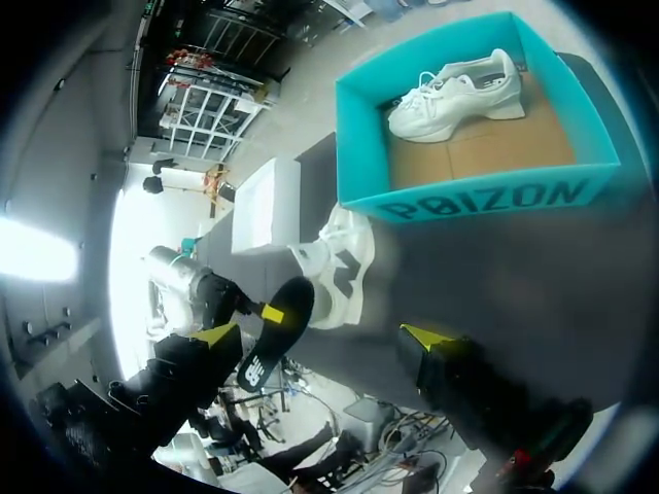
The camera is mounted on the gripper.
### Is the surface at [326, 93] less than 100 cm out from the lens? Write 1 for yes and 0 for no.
0

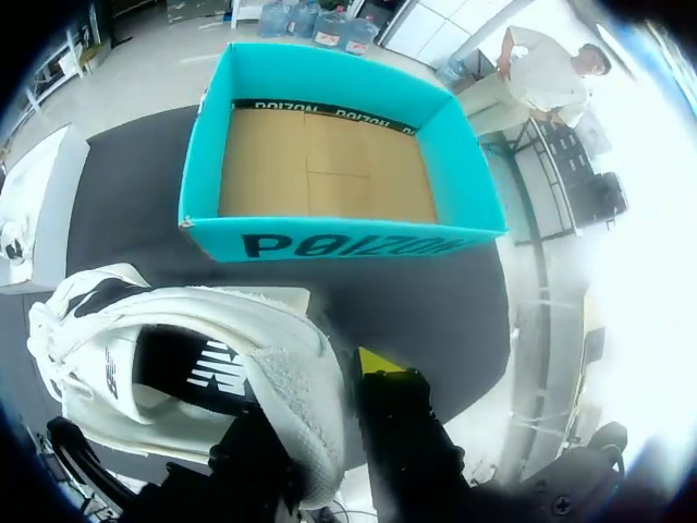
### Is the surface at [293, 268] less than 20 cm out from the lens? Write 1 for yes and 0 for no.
0

